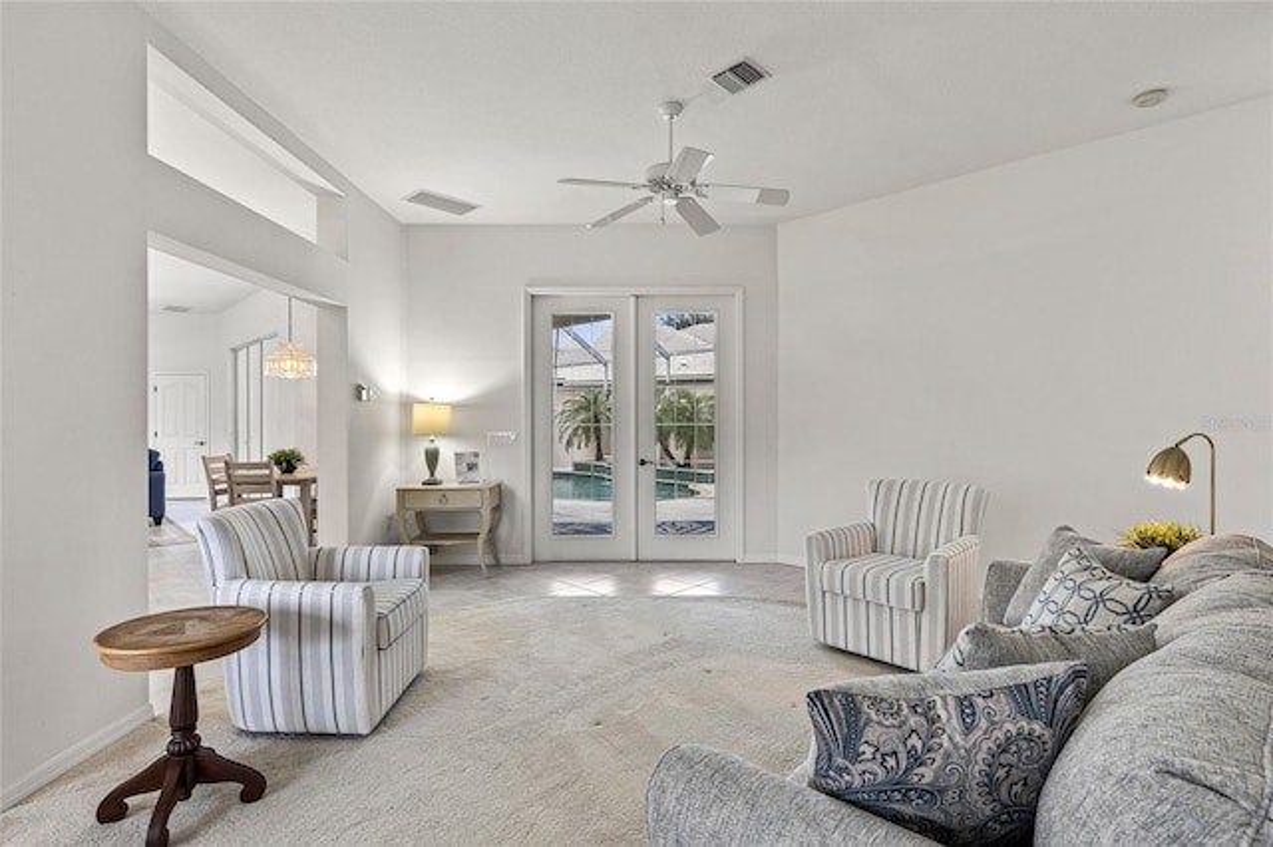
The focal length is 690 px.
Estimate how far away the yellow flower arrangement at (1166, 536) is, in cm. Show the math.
Opposite edges: (1122, 541), (1201, 534)
True span ≈ 33.8 cm
Apparent span = √((1201 − 1122)² + (541 − 534)²) = 79 px
Depth = focal length × true span ÷ apparent span = 690 × 33.8 ÷ 79 = 295.2 cm
